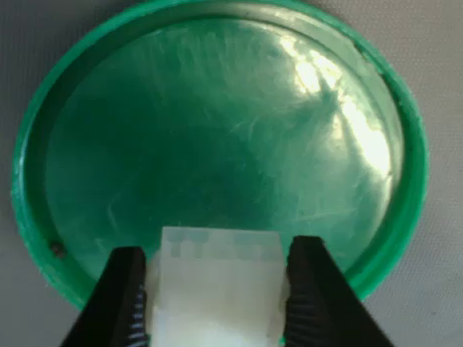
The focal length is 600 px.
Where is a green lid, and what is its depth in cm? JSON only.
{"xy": [214, 107], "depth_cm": 13.8}
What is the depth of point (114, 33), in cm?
13.0
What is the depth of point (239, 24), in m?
0.130
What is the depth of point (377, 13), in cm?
13.2
